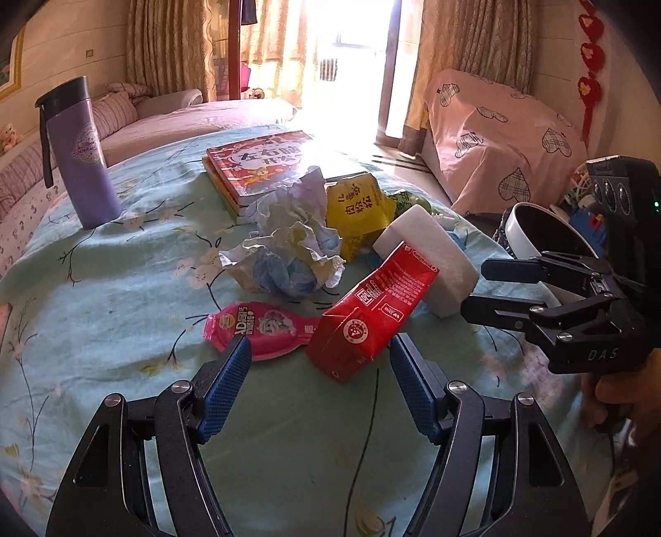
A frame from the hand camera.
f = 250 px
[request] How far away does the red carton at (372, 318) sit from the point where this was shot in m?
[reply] approx. 0.120 meters
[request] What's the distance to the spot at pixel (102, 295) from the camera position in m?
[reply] approx. 0.168 meters
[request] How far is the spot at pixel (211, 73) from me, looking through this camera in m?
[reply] approx. 1.593 meters
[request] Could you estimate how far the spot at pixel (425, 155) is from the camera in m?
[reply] approx. 1.696 meters
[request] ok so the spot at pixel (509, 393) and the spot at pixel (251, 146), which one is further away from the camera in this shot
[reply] the spot at pixel (251, 146)
